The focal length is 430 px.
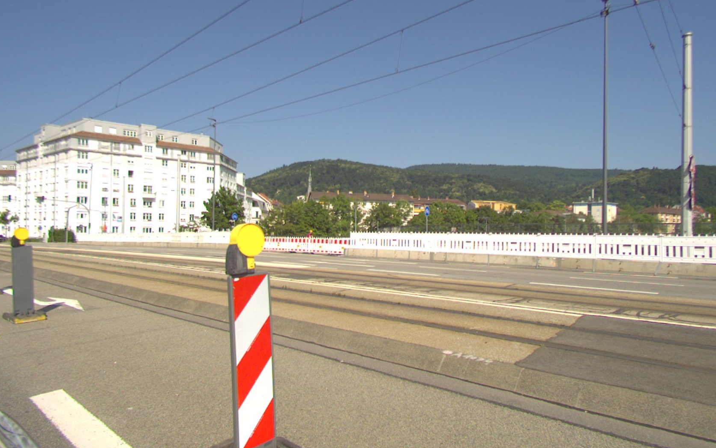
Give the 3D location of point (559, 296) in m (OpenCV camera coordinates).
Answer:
(3.90, 1.36, 8.33)

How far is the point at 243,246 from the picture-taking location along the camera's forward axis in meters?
33.4

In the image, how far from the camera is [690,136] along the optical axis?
17992 millimetres

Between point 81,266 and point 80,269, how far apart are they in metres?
1.45

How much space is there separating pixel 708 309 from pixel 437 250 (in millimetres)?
14803

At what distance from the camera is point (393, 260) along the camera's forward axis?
908 inches

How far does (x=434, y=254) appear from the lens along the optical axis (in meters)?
21.6

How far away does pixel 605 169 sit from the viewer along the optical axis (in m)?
20.1

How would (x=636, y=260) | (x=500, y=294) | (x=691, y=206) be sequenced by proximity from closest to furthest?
(x=500, y=294) < (x=636, y=260) < (x=691, y=206)

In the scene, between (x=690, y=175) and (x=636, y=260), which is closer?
(x=636, y=260)

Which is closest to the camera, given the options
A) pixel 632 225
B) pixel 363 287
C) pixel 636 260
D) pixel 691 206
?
pixel 363 287

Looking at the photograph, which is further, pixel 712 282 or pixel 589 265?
pixel 589 265

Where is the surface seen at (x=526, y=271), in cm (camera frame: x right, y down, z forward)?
(668, 183, 1704)

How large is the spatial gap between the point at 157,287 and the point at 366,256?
1580 cm

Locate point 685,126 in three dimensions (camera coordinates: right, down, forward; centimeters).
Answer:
(1375, -397, 1808)

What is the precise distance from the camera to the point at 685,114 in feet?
59.1

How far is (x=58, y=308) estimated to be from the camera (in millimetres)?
7928

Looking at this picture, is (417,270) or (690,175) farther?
(690,175)

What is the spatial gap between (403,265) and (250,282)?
1064cm

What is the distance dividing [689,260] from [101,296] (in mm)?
18054

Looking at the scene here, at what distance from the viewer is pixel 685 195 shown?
18.0 metres

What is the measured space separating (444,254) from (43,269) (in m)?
16.3

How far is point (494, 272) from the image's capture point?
53.8ft
